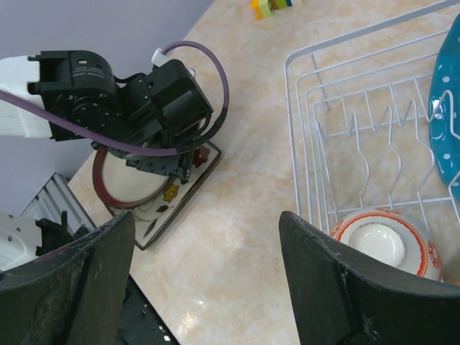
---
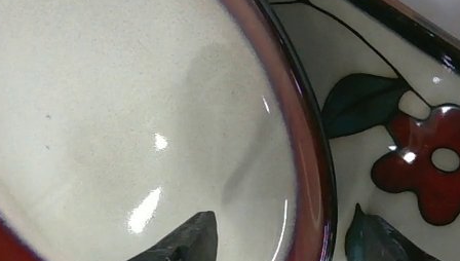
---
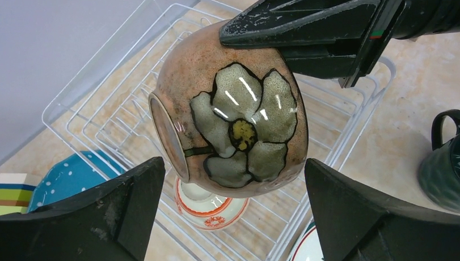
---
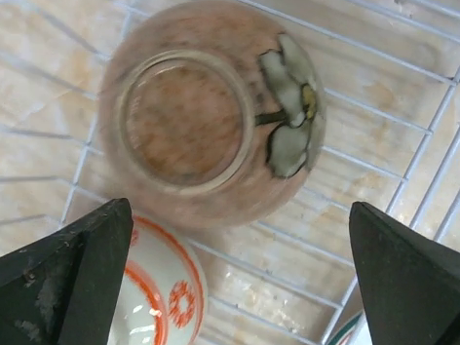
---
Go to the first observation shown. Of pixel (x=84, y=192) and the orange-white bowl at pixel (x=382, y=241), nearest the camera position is the orange-white bowl at pixel (x=382, y=241).
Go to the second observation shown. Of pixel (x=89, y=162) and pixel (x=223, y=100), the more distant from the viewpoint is pixel (x=89, y=162).
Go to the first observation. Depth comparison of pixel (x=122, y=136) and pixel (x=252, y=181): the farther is pixel (x=252, y=181).
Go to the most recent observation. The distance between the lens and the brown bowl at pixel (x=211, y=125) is 19cm.
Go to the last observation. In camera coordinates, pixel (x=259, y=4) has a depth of 26cm.
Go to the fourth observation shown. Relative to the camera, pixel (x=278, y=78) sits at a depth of 19cm.
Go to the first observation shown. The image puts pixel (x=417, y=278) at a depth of 8cm.
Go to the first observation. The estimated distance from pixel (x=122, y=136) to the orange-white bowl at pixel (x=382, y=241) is 27cm.
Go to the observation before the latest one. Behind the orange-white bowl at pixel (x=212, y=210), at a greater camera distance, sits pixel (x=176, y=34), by 24cm.
